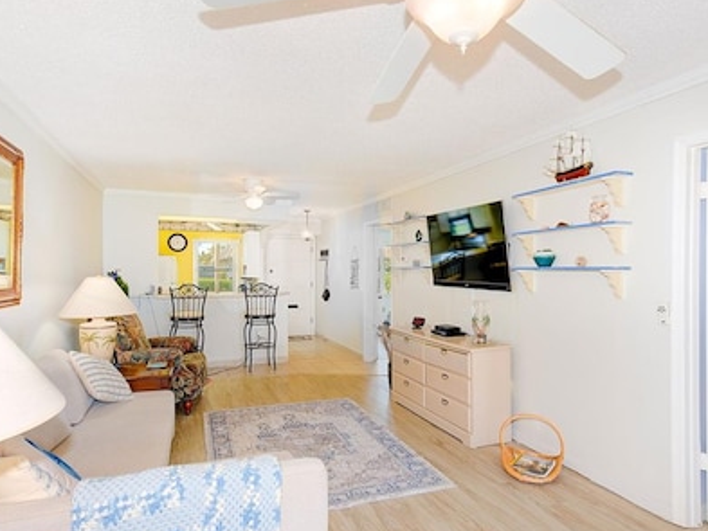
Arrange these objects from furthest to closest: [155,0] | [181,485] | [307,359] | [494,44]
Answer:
[307,359], [494,44], [155,0], [181,485]

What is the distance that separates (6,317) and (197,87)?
1734mm

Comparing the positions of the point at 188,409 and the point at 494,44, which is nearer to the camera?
the point at 494,44

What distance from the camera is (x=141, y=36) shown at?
194 centimetres

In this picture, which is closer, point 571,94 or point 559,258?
point 571,94

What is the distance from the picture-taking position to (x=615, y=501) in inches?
106

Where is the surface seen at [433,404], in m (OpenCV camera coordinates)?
(0.69, 1.23, 3.99)

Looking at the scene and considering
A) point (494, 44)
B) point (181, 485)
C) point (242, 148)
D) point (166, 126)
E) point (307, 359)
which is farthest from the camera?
point (307, 359)

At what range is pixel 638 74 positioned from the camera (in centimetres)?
241

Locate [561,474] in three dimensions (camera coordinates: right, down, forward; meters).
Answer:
(1.38, 1.41, 3.05)

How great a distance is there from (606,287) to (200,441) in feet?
10.2

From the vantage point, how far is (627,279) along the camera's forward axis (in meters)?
2.73

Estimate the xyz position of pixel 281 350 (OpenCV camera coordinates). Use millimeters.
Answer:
(-1092, 1281, 6799)

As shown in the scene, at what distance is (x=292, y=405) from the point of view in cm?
448

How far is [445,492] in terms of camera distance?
278 centimetres

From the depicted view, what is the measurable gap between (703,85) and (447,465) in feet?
8.85

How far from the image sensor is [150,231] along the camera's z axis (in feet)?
19.8

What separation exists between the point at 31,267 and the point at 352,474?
256cm

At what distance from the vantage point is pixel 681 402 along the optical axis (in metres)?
2.43

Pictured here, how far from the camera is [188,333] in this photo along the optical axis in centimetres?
635

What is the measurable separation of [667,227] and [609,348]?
0.80m

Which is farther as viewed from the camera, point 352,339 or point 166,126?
point 352,339

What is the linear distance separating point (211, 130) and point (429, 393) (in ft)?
9.25
